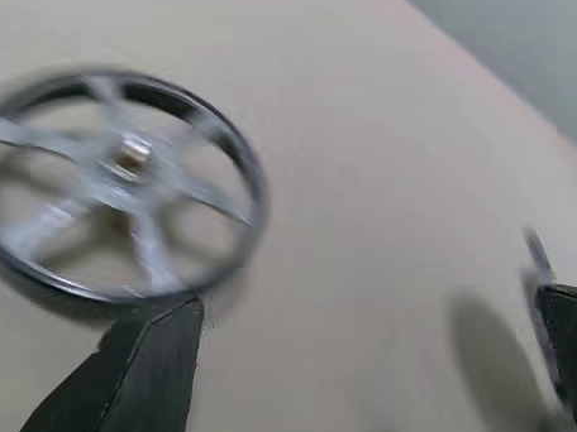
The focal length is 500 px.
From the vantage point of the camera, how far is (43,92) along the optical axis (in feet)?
0.541

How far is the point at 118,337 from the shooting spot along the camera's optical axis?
0.075 meters

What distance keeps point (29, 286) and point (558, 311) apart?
0.132 meters

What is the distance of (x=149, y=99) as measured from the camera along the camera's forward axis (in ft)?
0.593

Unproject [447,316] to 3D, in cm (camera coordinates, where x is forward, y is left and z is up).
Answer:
(25.3, -8.2, -5.2)

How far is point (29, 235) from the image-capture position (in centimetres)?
14.5

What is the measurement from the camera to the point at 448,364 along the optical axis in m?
0.229

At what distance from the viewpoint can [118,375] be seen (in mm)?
66

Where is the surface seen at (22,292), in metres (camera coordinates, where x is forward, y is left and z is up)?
(0.139, 0.073, -0.021)

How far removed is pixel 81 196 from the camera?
15.3cm

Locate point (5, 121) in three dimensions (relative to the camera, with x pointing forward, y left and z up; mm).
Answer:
(156, 84, 28)

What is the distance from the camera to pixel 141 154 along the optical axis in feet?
0.538

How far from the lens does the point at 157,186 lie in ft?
0.539
